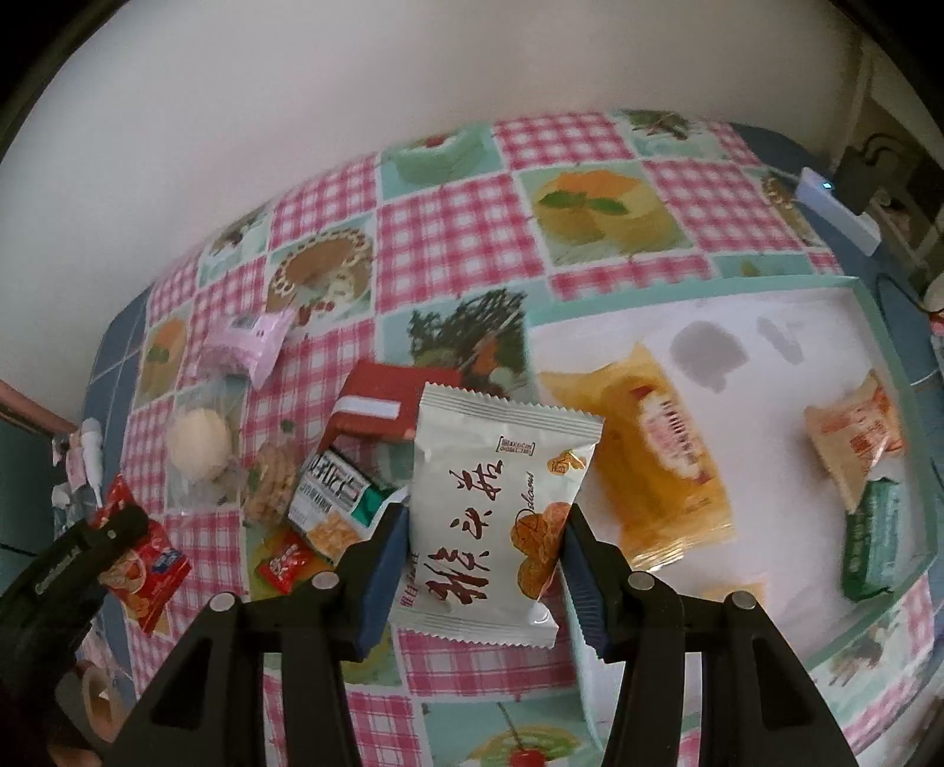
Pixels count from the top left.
1. What's the white pouch located at <500, 469>'s width? (in mm)
About 47 mm.
2. How far away does the white pouch located at <500, 469> sit from the point where this was shot? (in mm)
About 108 mm.
